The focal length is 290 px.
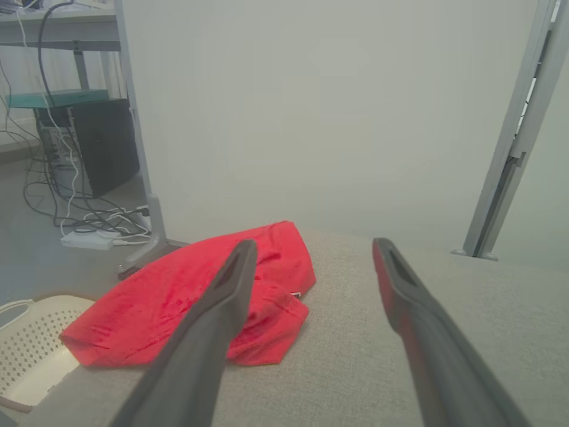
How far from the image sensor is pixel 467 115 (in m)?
0.602

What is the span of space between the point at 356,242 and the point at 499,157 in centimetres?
42.2

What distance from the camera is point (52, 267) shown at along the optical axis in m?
1.074

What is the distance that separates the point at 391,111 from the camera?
66.1 cm

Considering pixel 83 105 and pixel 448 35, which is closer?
pixel 448 35

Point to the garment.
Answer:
[177,309]

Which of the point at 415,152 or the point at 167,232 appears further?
the point at 167,232

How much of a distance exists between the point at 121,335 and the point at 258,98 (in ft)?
2.118

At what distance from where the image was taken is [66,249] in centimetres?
117.4

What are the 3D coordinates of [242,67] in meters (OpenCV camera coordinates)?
(-0.105, -0.368, 0.763)

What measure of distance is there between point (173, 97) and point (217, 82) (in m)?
0.154

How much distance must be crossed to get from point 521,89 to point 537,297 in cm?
45.6

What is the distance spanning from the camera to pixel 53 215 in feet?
4.691

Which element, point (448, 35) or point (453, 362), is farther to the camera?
point (448, 35)

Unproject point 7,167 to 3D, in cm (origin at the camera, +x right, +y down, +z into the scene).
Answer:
(-180.2, -29.9, 203.7)

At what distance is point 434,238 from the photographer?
2.389ft

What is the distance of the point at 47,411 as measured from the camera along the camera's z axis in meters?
0.233

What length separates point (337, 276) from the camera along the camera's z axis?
38.5 cm
